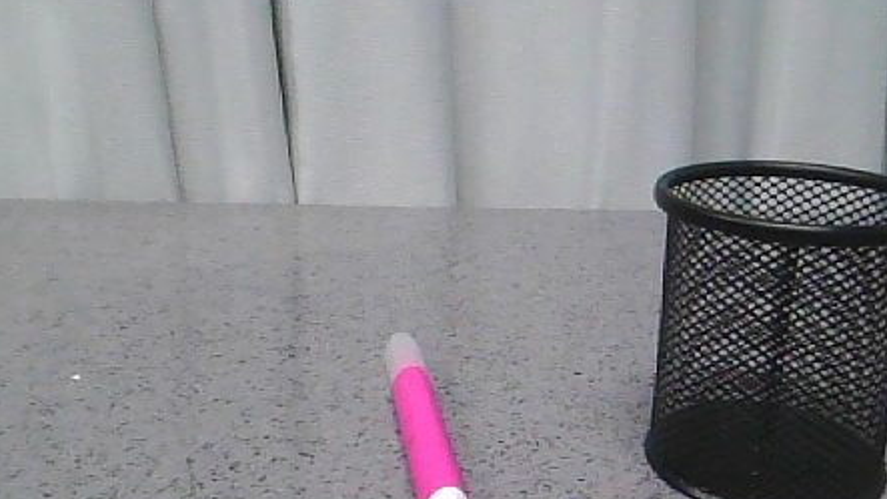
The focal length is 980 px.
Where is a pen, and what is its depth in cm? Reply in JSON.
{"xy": [429, 437], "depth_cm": 32.6}
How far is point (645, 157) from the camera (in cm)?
65.4
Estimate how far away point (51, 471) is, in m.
0.33
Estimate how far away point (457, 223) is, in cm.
62.1
